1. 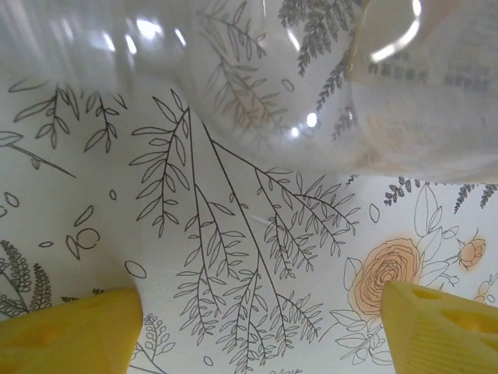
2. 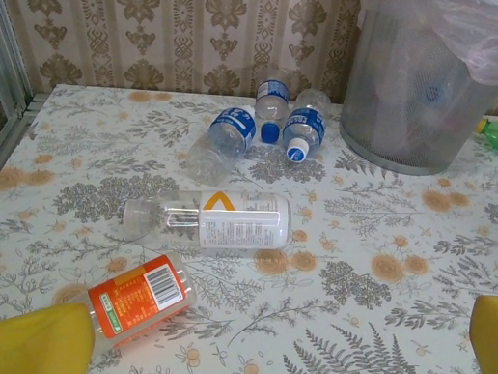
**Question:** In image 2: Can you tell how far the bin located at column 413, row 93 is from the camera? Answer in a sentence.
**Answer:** The distance between the lens and the bin located at column 413, row 93 is 509 millimeters.

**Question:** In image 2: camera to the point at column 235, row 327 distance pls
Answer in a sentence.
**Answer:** The depth of the point at column 235, row 327 is 389 millimeters.

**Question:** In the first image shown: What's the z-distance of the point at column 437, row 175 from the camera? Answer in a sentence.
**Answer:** The image puts the point at column 437, row 175 at a depth of 128 millimeters.

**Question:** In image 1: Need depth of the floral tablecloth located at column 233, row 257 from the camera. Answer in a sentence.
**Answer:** Relative to the camera, the floral tablecloth located at column 233, row 257 sits at a depth of 102 millimeters.

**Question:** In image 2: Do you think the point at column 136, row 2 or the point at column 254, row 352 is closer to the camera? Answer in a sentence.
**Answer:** Between the point at column 136, row 2 and the point at column 254, row 352, the one closer to the camera is the point at column 254, row 352.

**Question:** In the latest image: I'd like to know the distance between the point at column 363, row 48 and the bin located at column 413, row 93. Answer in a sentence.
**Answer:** Taking depth into account, the point at column 363, row 48 and the bin located at column 413, row 93 are 106 millimeters apart.

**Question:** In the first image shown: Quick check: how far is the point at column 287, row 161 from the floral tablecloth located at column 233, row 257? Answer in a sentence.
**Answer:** As the crow flies, the point at column 287, row 161 to the floral tablecloth located at column 233, row 257 is 37 millimeters.

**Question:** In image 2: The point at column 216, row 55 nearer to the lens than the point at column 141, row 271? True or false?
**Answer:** false

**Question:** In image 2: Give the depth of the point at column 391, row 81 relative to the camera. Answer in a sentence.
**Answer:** The point at column 391, row 81 appears at a camera distance of 521 millimeters.

